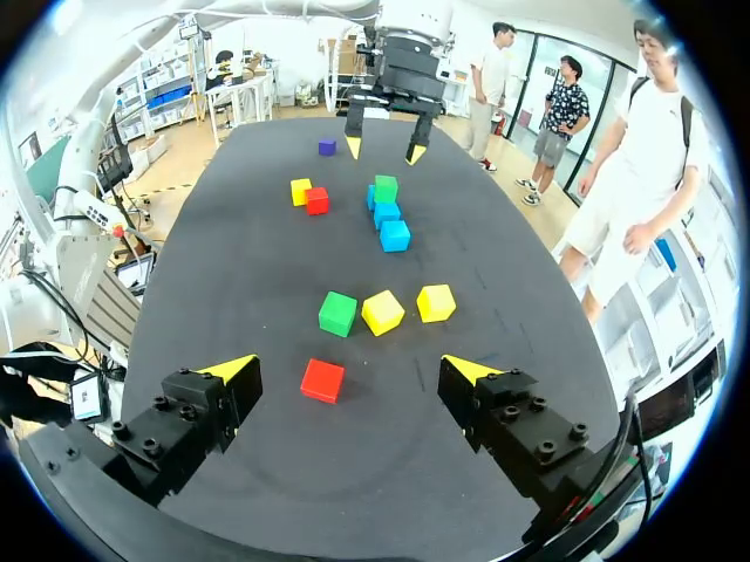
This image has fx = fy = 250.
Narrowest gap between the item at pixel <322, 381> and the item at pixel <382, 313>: 6 cm
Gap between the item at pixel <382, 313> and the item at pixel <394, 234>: 8 cm
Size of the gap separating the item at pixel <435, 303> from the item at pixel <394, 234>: 8 cm
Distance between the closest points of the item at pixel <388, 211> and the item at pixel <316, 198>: 7 cm
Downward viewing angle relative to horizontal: 53°
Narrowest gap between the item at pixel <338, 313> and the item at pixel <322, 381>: 4 cm
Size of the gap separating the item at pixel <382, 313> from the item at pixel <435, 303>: 3 cm
